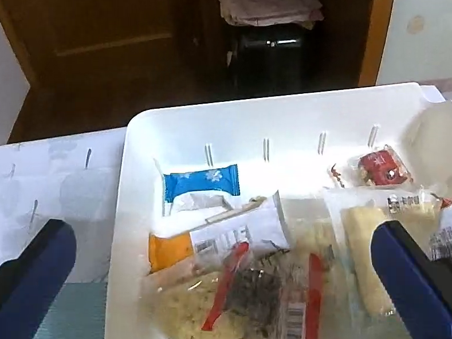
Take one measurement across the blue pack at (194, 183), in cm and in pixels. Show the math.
Actual size ≈ 7.5 cm
Edges: (163, 187), (238, 179)
Apparent size = sqrt((238 - 163)^2 + (187 - 179)^2) = 75 px
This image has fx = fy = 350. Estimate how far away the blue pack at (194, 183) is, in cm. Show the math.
Distance from the camera = focal length * actual size / apparent size = 350 * 7.5 / 75 = 35.0 cm
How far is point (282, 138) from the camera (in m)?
0.352
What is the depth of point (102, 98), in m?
1.477
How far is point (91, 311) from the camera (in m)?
0.275
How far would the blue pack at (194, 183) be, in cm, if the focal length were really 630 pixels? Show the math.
Distance from the camera = focal length * actual size / apparent size = 630 * 7.5 / 75 = 63.0 cm
